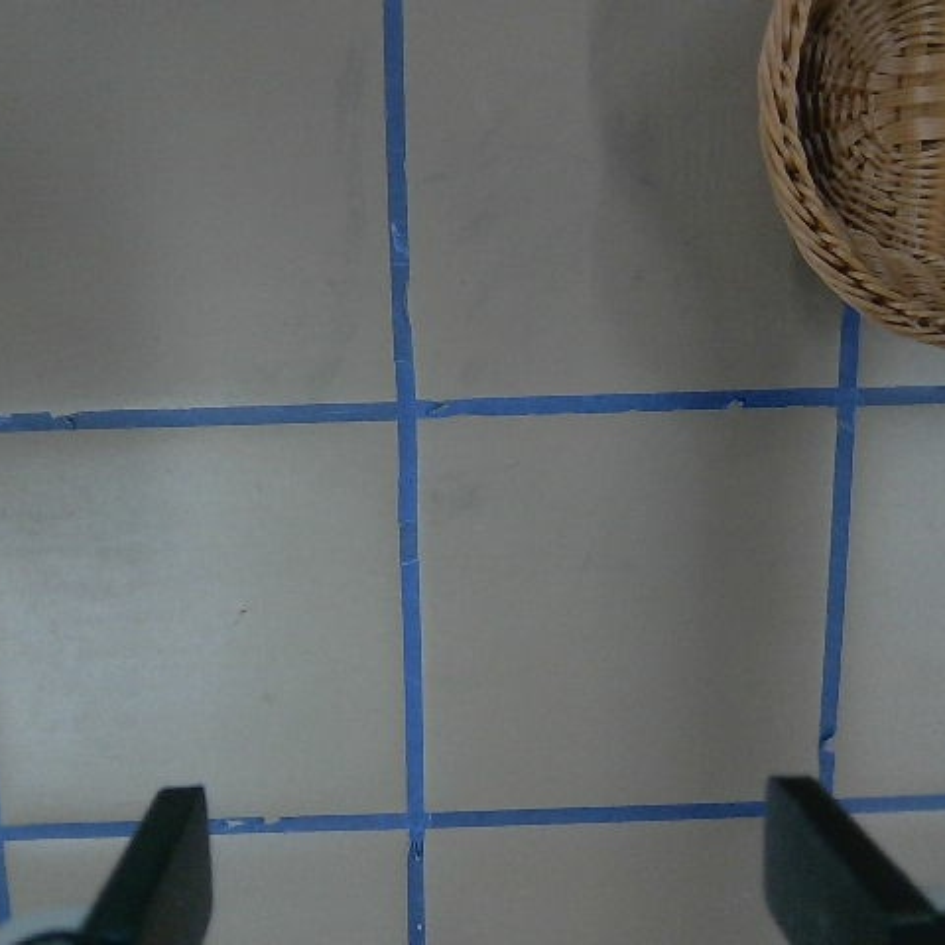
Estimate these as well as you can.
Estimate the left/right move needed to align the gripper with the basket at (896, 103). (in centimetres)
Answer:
Right by 22.6 centimeters.
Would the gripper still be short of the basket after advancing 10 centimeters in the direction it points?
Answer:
Yep.
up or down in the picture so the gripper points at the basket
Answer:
Up.
